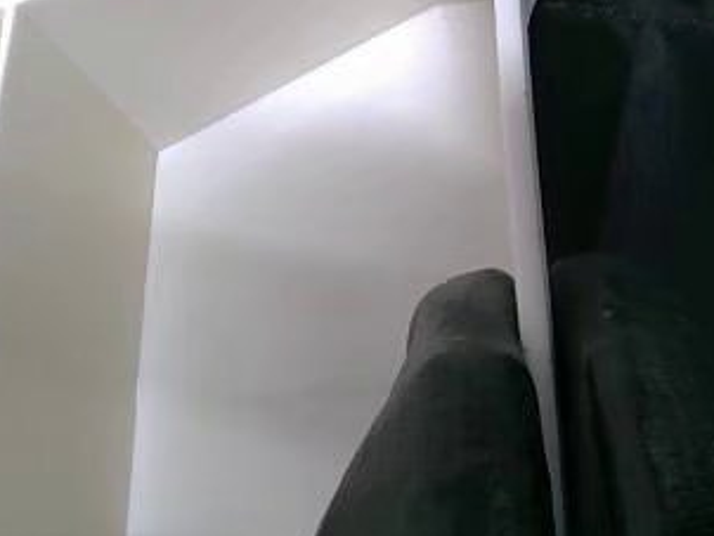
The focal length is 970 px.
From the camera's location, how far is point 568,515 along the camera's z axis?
7.0 cm

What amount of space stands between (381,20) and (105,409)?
2.68 inches

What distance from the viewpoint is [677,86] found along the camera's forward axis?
0.124m

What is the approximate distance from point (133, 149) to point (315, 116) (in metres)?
0.028

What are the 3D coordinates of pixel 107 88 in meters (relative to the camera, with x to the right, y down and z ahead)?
(-0.036, -0.026, 0.143)

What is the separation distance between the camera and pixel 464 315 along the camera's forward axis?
81 millimetres

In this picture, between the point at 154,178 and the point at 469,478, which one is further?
the point at 154,178

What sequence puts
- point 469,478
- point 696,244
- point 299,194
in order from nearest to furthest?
point 469,478
point 696,244
point 299,194

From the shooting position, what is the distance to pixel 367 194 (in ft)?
0.452

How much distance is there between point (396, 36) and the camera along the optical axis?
145 mm

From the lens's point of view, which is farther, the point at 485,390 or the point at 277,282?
the point at 277,282

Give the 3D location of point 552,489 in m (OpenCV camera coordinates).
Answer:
(0.014, 0.015, 0.066)

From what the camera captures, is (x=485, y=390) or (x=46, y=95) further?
(x=46, y=95)

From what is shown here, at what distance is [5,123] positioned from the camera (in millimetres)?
122

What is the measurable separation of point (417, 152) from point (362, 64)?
19mm

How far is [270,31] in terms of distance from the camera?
0.141 meters

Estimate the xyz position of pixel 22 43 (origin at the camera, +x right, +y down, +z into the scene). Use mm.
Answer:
(-43, -29, 128)

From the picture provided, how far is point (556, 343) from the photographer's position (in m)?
0.078

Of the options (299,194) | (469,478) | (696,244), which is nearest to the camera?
(469,478)

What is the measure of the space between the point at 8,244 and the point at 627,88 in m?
0.082

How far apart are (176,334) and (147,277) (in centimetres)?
1.1

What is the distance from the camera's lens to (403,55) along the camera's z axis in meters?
0.143

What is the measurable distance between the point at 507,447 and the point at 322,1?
90mm
